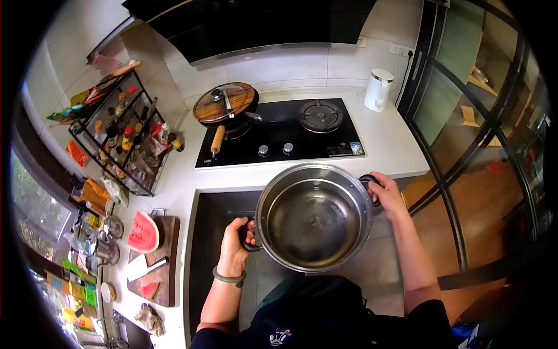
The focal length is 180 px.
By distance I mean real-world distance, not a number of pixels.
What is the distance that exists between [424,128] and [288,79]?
0.99 metres

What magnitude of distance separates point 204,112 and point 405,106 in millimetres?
1289

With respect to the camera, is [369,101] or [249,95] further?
[369,101]

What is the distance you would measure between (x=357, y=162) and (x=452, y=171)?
650 mm

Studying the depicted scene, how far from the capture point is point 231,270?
31.2cm

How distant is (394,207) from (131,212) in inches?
42.06

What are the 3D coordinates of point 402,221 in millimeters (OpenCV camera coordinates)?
(248, 113, 304)

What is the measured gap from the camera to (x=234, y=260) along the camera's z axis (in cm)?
32.0

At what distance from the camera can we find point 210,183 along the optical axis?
0.74 metres

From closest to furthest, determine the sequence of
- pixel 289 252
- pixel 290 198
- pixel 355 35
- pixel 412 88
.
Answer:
pixel 289 252 < pixel 290 198 < pixel 355 35 < pixel 412 88

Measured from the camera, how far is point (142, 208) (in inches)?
26.38

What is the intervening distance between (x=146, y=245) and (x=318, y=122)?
0.93 metres

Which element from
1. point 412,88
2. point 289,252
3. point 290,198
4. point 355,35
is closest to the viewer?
point 289,252

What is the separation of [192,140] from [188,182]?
0.29 meters

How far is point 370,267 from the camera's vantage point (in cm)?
109.4

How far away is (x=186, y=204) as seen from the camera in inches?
26.81

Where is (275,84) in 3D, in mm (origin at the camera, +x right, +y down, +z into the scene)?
(-56, -516, 1019)

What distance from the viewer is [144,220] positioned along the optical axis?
0.53 meters

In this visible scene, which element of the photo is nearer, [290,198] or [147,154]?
[290,198]

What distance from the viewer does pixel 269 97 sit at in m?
1.07

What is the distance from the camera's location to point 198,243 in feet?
3.14

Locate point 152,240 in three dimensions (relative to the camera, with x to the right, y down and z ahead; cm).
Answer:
(-50.2, 27.5, 50.3)

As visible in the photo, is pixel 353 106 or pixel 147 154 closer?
pixel 147 154
